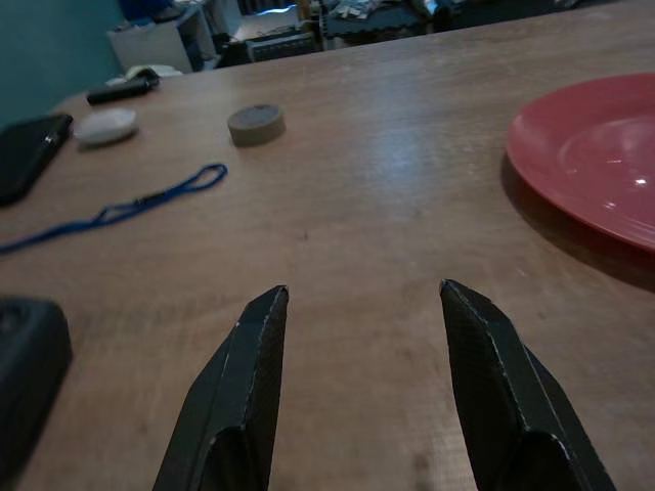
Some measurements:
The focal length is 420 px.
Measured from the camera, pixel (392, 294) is 20.1 cm away.
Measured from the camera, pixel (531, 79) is 40.4 cm away.
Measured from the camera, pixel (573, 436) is 6.3 cm away.
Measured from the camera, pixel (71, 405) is 17.9 cm away.
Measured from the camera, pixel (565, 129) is 28.5 cm away.
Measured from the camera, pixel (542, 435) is 6.4 cm away.
